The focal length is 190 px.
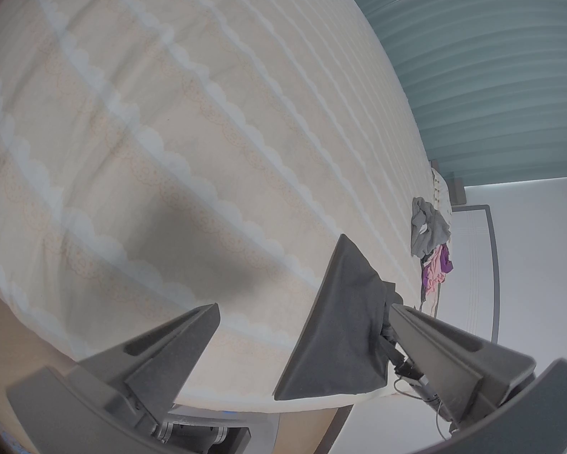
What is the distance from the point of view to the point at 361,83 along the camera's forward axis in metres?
0.36

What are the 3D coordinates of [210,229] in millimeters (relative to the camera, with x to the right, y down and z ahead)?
(-58, 2, 146)

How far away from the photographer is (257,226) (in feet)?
0.57

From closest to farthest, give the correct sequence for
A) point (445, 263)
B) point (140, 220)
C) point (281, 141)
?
point (140, 220) < point (281, 141) < point (445, 263)

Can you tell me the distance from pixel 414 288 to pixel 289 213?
2.155 feet

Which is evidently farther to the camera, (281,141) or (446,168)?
(446,168)

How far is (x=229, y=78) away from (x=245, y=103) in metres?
0.03

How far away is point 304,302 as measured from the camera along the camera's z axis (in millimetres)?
210

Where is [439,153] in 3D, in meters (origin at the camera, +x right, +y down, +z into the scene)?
(1.392, -0.660, 1.251)

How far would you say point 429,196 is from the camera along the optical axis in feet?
2.91

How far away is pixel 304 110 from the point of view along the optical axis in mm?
221

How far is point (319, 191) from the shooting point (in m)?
0.23

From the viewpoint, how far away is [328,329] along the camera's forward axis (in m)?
0.22

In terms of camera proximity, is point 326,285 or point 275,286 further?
point 326,285

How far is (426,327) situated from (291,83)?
27.9cm

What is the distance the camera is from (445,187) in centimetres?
104.8

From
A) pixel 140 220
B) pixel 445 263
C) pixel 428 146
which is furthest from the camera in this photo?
pixel 428 146

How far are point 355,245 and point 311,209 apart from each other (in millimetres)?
105

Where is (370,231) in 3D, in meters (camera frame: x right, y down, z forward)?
(0.163, 0.009, 0.325)

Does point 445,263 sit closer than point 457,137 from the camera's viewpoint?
Yes

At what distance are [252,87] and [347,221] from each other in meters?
0.22

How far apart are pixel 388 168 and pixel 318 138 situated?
284mm

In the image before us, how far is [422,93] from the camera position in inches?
37.26
